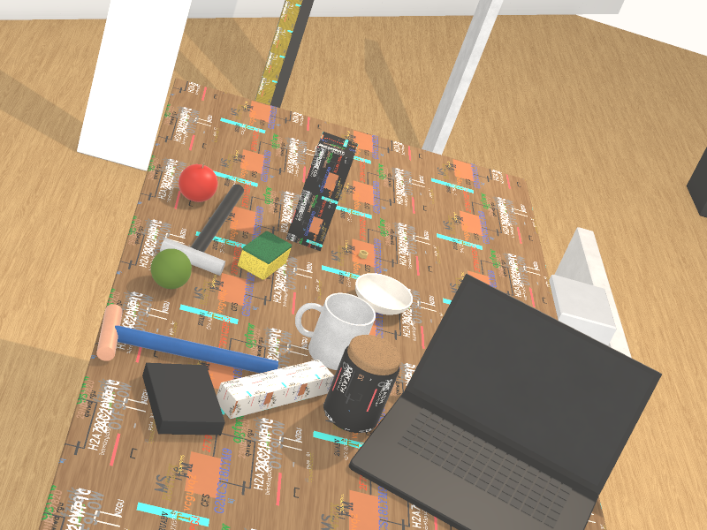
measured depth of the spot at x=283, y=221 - 2.39 m.
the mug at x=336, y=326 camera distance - 2.01 m.
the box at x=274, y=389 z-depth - 1.90 m.
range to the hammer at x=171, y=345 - 1.94 m.
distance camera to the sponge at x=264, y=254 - 2.20 m.
